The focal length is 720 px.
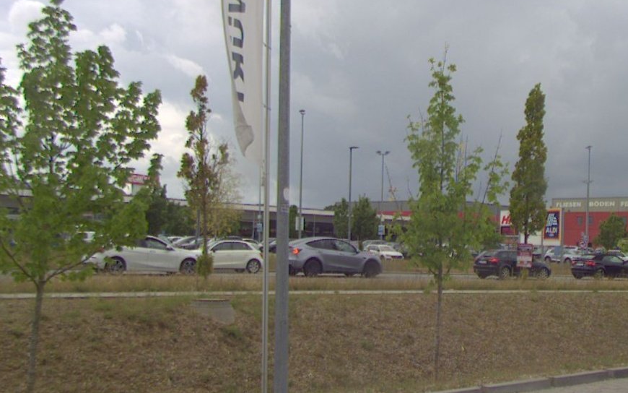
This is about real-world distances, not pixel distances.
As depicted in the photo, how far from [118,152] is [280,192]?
3303 millimetres

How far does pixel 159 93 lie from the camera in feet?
30.3

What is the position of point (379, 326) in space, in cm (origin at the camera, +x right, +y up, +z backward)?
(144, -271, -1540)

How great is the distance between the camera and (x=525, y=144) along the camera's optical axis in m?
25.8

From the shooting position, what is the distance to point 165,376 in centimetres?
1164

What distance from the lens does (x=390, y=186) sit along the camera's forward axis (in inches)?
499

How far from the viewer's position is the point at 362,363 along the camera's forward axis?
13.8 metres

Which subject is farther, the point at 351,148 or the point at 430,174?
the point at 351,148

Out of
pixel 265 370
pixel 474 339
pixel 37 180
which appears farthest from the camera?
pixel 474 339

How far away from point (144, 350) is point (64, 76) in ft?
16.3

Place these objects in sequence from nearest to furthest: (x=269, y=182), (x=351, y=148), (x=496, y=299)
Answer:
(x=269, y=182) < (x=496, y=299) < (x=351, y=148)

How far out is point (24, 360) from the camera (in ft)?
37.0

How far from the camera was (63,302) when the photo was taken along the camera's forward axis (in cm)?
1328

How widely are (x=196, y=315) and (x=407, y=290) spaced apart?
654 cm

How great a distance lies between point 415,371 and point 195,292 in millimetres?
4810

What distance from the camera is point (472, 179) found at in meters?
13.1

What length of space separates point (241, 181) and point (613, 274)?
22.0 metres

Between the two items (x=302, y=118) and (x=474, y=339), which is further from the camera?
(x=302, y=118)

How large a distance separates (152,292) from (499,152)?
8.73 meters

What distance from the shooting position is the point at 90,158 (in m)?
9.47

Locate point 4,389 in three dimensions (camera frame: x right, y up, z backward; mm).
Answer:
(-4469, -2714, -10734)

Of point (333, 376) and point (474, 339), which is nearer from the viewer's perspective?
point (333, 376)

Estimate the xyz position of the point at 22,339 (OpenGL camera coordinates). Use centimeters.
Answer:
(-454, -216, -1161)
